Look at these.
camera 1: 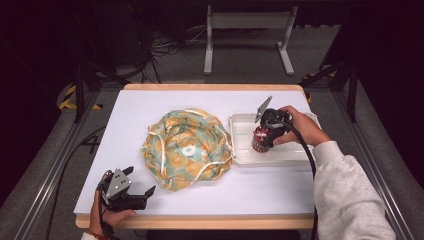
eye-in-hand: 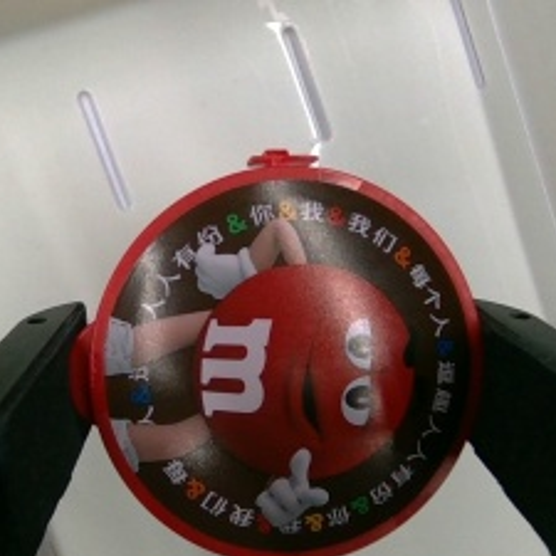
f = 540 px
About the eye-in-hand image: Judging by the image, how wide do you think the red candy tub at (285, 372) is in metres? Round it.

My estimate is 0.06 m.

